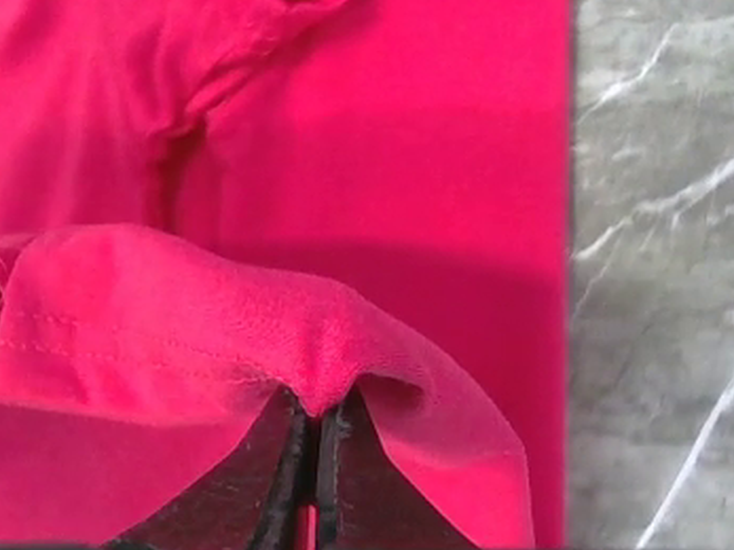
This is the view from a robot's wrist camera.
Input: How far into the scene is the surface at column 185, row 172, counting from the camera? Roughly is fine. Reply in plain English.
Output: The surface at column 185, row 172 is at a depth of 27 cm.
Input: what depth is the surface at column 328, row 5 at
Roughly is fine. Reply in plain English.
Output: The camera is separated from the surface at column 328, row 5 by 24 cm.
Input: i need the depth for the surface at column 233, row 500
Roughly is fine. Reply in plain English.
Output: From the lens, the surface at column 233, row 500 is about 9 cm away.
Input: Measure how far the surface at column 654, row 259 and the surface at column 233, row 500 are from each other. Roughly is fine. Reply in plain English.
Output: The surface at column 654, row 259 and the surface at column 233, row 500 sit about 17 cm from each other.
